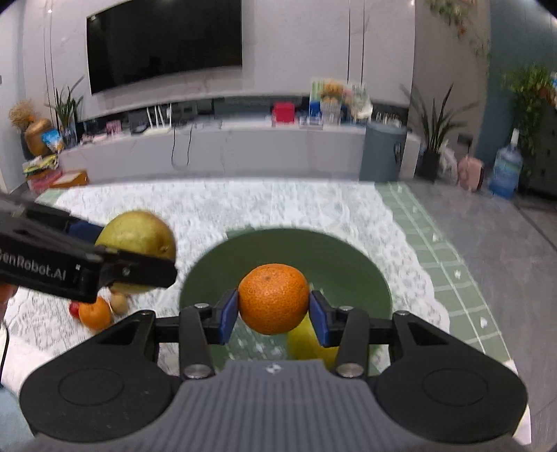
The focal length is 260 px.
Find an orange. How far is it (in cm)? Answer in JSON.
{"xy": [273, 292], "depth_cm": 13.4}
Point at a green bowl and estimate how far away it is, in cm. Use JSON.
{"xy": [335, 269], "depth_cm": 30.4}
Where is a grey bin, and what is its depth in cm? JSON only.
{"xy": [385, 142], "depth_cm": 129.8}
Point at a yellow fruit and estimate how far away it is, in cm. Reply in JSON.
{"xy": [136, 231], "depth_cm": 14.9}
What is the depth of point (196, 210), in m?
0.514
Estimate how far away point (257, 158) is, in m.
1.634
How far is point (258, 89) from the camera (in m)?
1.608
